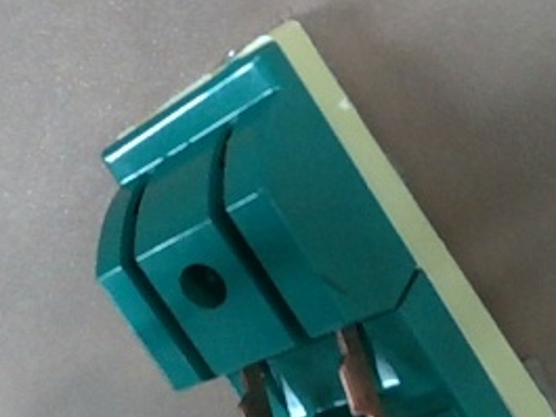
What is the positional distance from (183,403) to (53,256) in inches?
1.96

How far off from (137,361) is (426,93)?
102mm

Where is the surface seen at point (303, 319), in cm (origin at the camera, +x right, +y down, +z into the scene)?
(0.4, 1.8, 13.6)

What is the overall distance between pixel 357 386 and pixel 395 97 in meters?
0.057

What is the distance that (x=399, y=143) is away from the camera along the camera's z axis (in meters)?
0.166

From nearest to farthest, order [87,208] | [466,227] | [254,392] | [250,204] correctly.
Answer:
[250,204], [254,392], [466,227], [87,208]

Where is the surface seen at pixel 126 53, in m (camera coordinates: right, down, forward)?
(-0.033, -0.034, 0.176)

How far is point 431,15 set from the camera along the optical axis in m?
0.154

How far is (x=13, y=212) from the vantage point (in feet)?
0.662

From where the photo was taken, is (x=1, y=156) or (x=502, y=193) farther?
(x=1, y=156)

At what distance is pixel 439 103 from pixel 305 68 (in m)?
0.028

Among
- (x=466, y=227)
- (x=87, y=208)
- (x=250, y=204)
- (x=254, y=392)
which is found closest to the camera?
(x=250, y=204)

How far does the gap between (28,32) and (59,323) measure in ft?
0.249

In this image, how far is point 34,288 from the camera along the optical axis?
0.685 ft

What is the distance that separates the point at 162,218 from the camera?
140 millimetres

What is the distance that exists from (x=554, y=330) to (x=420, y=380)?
0.134 ft

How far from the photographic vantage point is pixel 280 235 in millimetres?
129

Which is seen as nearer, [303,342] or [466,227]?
[303,342]

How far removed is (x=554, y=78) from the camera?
0.500 ft

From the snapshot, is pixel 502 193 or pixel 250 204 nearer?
pixel 250 204

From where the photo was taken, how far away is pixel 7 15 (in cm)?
18.1

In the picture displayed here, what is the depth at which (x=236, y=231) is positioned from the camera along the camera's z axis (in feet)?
0.438

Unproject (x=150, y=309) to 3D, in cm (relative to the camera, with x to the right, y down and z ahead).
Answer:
(-2.2, 1.7, 14.1)
